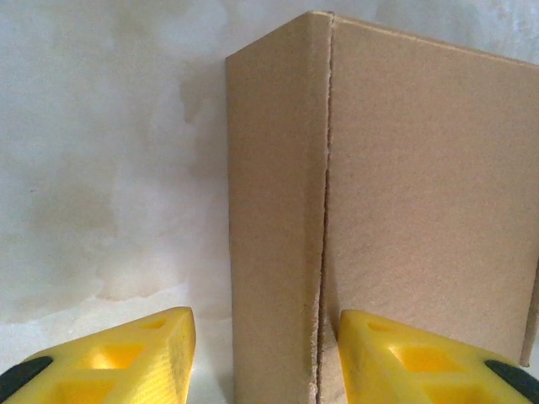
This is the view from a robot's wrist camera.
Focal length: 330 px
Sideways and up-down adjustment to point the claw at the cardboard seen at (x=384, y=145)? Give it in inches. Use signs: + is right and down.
+1.3, -1.8

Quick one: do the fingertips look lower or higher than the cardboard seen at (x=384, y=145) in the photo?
lower

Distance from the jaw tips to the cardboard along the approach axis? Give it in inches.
0.8

